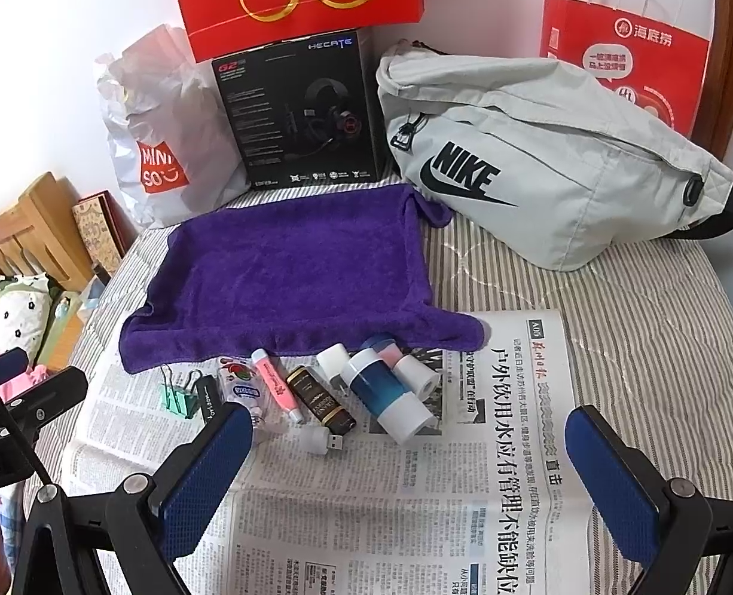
**Question:** Range to the spot at (173,46)?
**Answer:** approximately 38.3 cm

**Question:** What's the depth to the spot at (562,129)?
**Answer:** approximately 28.1 cm

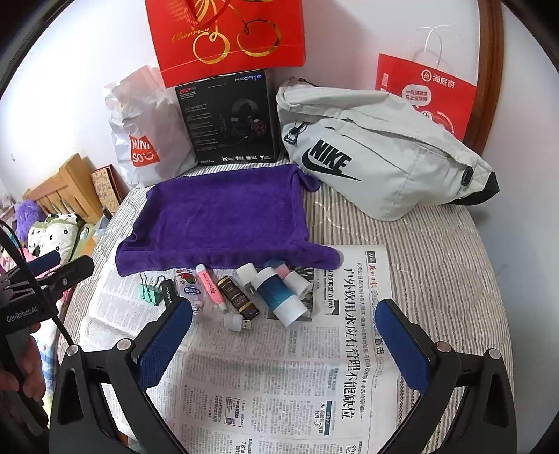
**Question:** Range to the spot at (409,162)?
**Answer:** approximately 26.0 cm

**Question:** What's the depth to the spot at (384,291)?
**Answer:** approximately 27.7 cm

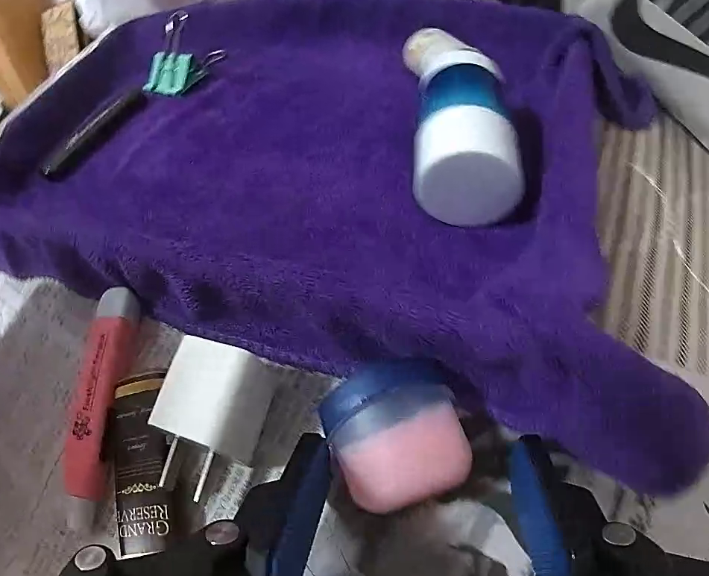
**Question:** Range to the spot at (361,351)?
**Answer:** approximately 11.9 cm

**Question:** What's the depth to the spot at (685,360)?
**Answer:** approximately 12.3 cm

